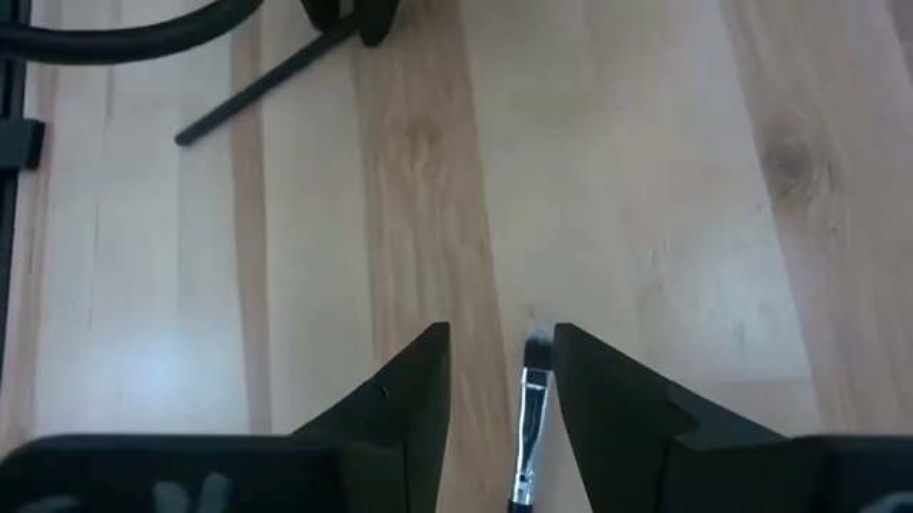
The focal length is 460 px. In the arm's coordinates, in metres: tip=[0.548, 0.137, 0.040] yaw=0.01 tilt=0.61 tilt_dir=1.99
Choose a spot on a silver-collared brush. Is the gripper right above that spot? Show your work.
Silver-collared brush: pixel (535, 406)
Going straight down, the gripper lands at: (524, 340)
Offset right in the picture ~ 0.003 m
Offset up in the picture ~ -0.020 m
Picture right, in the arm's axes = (cos(yaw), sin(yaw)) = (cos(0.01), sin(0.01)) = (1.000, 0.010)
Picture up, in the arm's axes = (-sin(yaw), cos(yaw)) = (-0.010, 1.000)
Move = offset right * picture right + offset up * picture up = 0.003 * (1.000, 0.010) + (-0.020) * (-0.010, 1.000) = (0.003, -0.020) m
New position = tip + move = (0.548, 0.137) + (0.003, -0.020) = (0.551, 0.117) m
Length of the move = sqrt(0.003**2 + (-0.020)**2) = 0.02022 m
Lined up (within 0.02 m)? 0.02022 >= 0.02, so no
